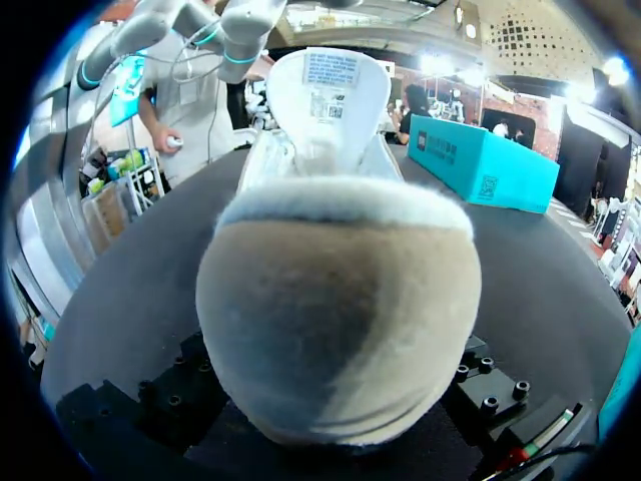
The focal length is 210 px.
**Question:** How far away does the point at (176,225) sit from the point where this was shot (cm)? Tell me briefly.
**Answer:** The distance from the camera to the point at (176,225) is 25.2 cm.

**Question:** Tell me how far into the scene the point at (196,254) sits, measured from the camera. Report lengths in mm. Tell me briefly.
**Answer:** The estimated depth of the point at (196,254) from the camera is 202 mm.

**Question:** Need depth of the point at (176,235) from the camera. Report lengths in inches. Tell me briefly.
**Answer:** The depth of the point at (176,235) is 9.1 in.

